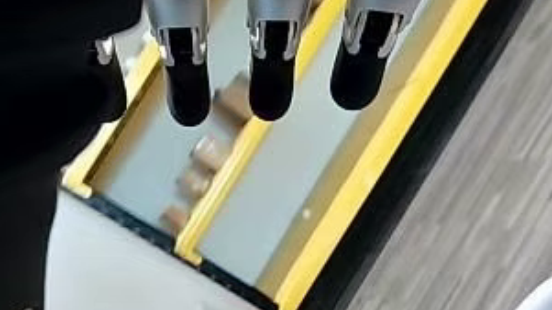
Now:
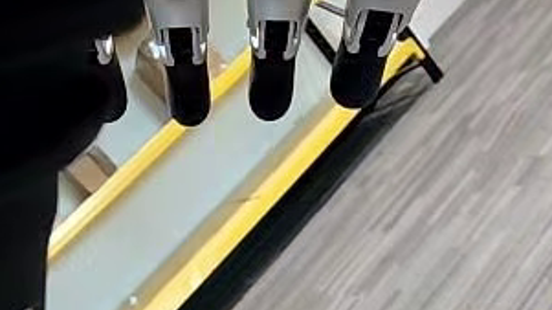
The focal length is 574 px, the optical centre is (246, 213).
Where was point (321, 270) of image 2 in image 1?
[513, 137]
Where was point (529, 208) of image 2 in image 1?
out of view
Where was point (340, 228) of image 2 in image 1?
[521, 89]
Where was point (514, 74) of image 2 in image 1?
out of view
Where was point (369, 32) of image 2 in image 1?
on the gripper
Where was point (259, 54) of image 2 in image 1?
on the gripper
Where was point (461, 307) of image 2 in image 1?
out of view
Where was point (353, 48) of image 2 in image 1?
on the gripper
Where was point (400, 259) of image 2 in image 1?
out of view
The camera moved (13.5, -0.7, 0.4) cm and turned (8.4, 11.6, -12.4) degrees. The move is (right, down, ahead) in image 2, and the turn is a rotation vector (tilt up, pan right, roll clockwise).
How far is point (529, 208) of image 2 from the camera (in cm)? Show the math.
In image 1: out of view, so can't triangulate
Depth ≈ 91.4 cm
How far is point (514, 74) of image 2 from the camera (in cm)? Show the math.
In image 1: out of view, so can't triangulate
Depth ≈ 131.5 cm
